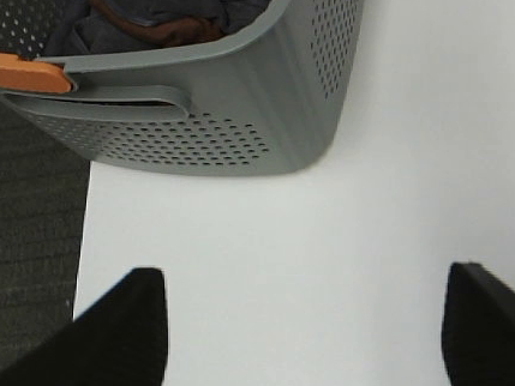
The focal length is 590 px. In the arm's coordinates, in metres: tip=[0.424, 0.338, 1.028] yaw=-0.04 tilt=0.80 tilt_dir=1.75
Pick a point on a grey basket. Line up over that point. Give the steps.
Grey basket: pixel (247, 103)
Where the gripper would land: (388, 380)
Gap right in the image ≈ -0.068 m
Gap up in the image ≈ 0.146 m
Image right, in the arm's axes = (cos(yaw), sin(yaw)) = (cos(-0.04), sin(-0.04)) = (0.999, -0.040)
Image up, in the arm's axes = (-sin(yaw), cos(yaw)) = (0.040, 0.999)
Move = gap right · image right + gap up · image up = -0.068 · (0.999, -0.040) + 0.146 · (0.040, 0.999) = (-0.062, 0.149) m
New position = tip + move = (0.424, 0.338) + (-0.062, 0.149) = (0.362, 0.487) m
Length of the move = √((-0.062)² + 0.149²) = 0.161 m
Lined up before moving (within 0.02 m)? 0.161 ≥ 0.02, so no
